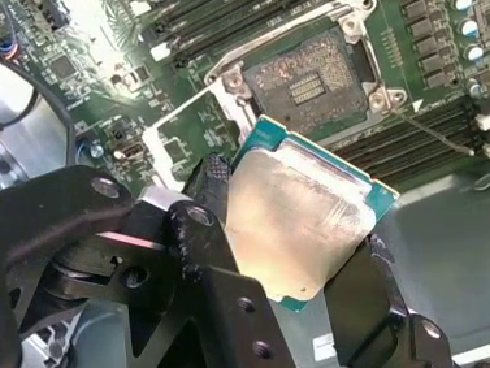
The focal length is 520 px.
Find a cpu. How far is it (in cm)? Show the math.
Pixel: (302, 223)
Endpoints: (229, 181), (351, 255)
Apparent span = √((351 - 229)² + (255 - 181)²) = 143 px
Physical span ≈ 4.2 cm
Depth = focal length × physical span / apparent span = 520 × 4.2 / 143 = 15.3 cm
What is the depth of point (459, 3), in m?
0.265
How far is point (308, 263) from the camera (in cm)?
15.2
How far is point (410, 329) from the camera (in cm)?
11.6
